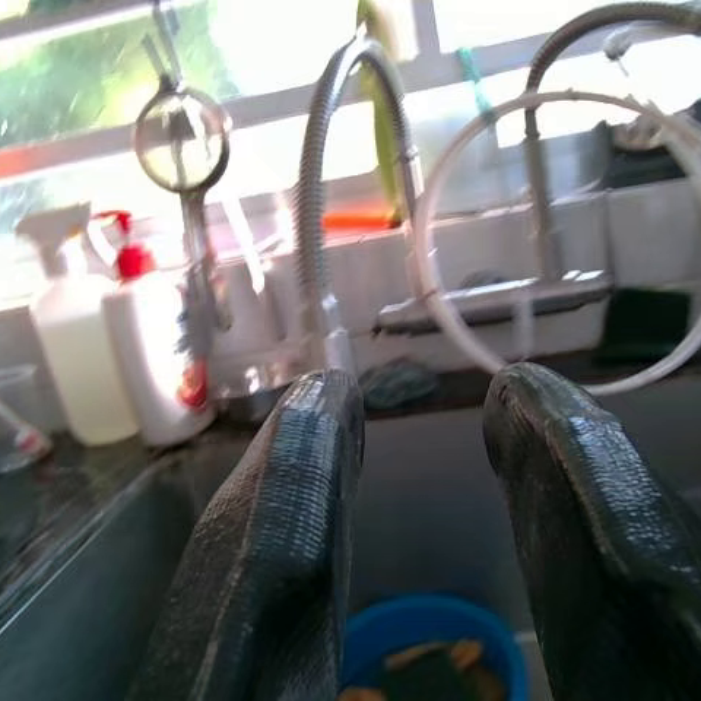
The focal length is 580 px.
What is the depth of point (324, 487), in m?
0.065
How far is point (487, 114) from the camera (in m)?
0.415
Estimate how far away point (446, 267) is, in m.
0.494
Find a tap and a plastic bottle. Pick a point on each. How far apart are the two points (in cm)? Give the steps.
Tap: pixel (327, 349), depth ~ 28.6 cm
Plastic bottle: pixel (67, 310), depth ~ 47.1 cm
Difference across the image ~ 23.3 cm
Depth difference = 47.1 - 28.6 = 18.5 cm
Straight-line distance = sqrt(difference across the image**2 + depth difference**2) = sqrt(23.3**2 + 18.5**2) = 29.8 cm
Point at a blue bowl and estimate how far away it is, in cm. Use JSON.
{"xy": [392, 627], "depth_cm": 47.8}
